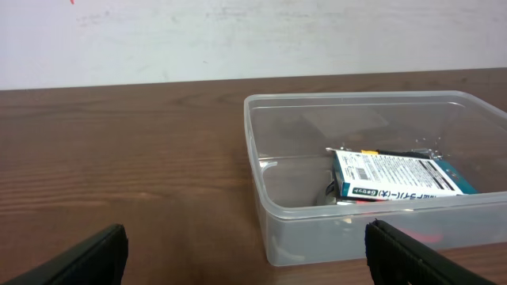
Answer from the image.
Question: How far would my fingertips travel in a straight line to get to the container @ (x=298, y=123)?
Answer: 0.27 metres

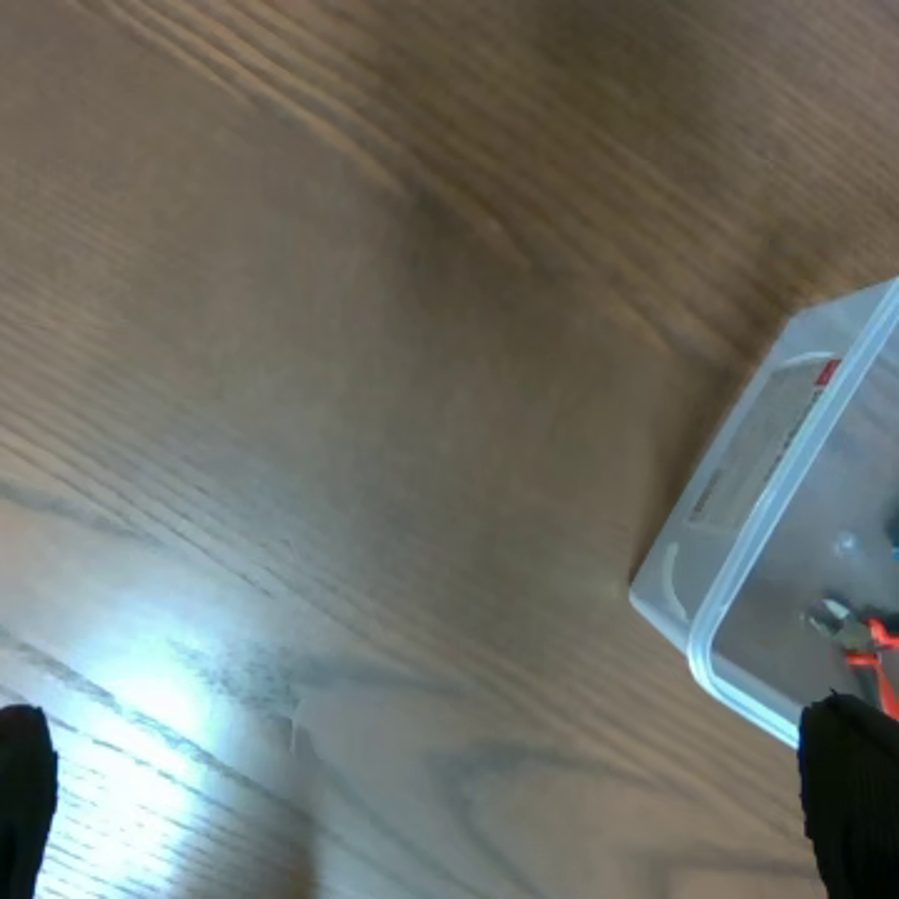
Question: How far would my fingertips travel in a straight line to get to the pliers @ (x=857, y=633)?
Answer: 0.36 metres

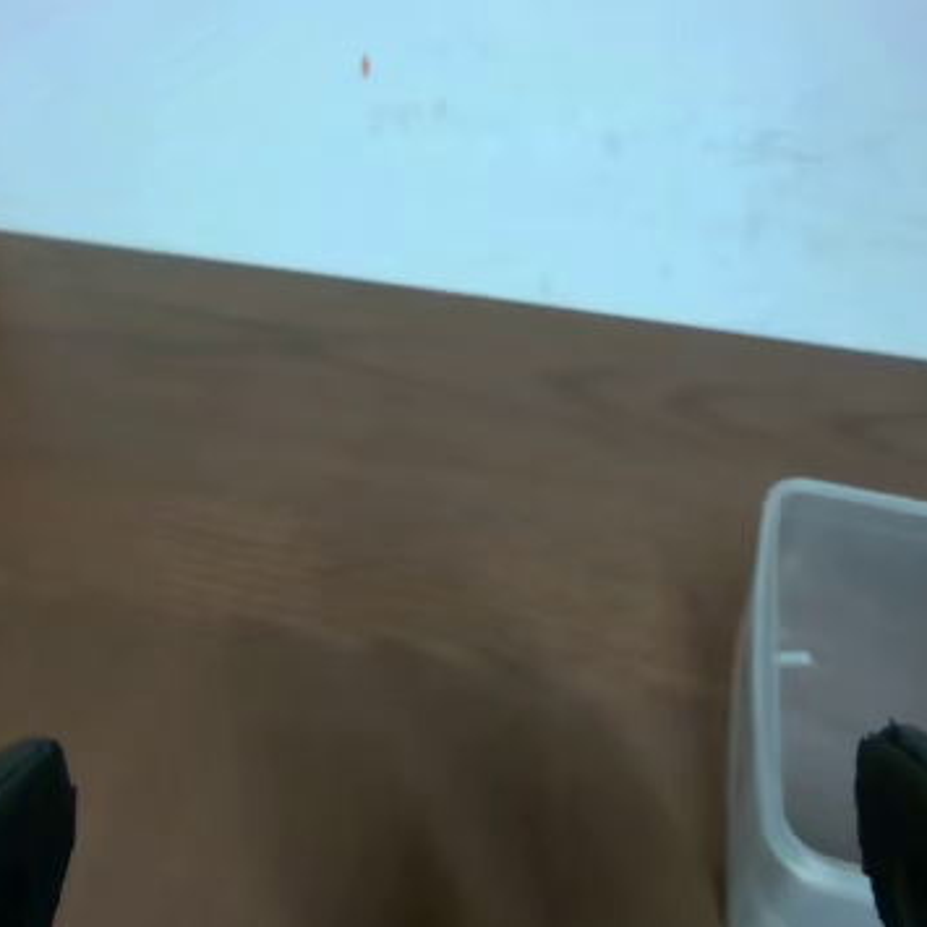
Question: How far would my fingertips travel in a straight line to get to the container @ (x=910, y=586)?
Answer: 0.37 metres

